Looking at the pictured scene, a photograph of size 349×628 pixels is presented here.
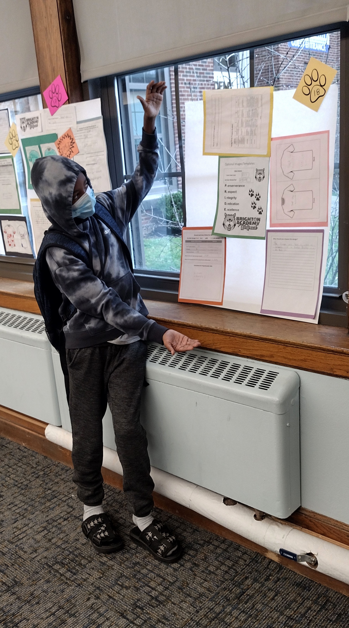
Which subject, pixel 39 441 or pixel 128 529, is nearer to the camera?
pixel 128 529

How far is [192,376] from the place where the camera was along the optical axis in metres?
1.69

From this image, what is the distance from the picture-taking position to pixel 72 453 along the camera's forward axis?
1903mm

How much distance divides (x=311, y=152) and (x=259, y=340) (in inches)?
22.9

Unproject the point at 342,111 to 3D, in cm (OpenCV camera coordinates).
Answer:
(48, -58, 149)

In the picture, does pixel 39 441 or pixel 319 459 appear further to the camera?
pixel 39 441

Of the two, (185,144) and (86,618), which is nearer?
(86,618)

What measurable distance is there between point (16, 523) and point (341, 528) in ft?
4.02

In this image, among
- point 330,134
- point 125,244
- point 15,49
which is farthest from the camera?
point 15,49

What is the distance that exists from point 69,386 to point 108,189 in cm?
81

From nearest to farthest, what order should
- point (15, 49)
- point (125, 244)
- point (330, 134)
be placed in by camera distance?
point (330, 134), point (125, 244), point (15, 49)

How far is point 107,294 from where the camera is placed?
62.9 inches

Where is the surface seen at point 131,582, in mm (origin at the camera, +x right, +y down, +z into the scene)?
(-140, 874, 1689)

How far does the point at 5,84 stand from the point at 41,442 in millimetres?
1680

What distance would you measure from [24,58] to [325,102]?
1.44m

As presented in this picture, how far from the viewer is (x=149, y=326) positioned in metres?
1.62

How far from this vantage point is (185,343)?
5.36 feet

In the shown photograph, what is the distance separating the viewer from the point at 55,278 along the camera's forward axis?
65.0 inches

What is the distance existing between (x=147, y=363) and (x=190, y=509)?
589 mm

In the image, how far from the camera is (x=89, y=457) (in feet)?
6.09

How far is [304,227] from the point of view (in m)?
1.61

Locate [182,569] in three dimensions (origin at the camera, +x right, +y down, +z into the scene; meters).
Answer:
(0.03, 0.85, 1.72)

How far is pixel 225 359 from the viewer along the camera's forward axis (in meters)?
1.71
